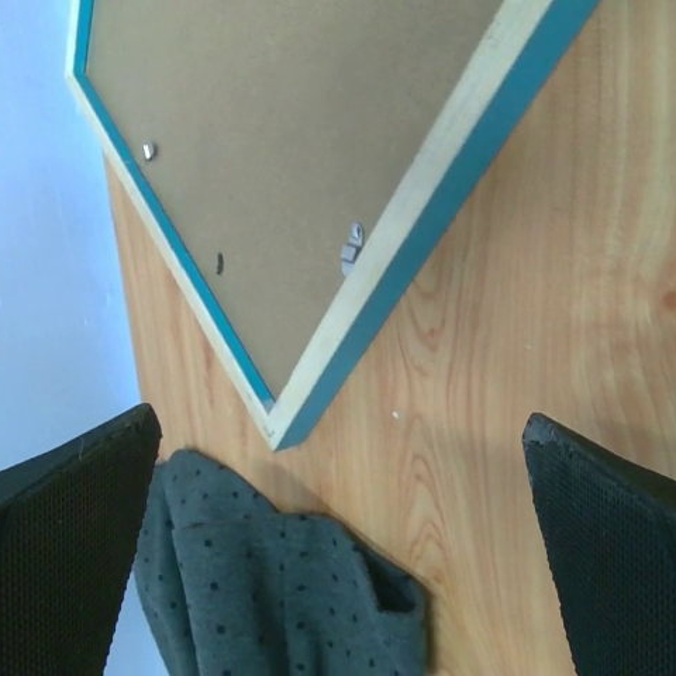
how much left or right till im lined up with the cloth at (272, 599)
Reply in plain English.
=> To line the gripper up with the cloth, it needs to move 4 cm left.
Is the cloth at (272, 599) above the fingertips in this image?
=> No.
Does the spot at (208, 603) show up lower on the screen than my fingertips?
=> Yes.
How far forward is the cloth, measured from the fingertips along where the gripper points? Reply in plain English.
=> For the fingertips to be even with the cloth, the arm must advance 2 cm.
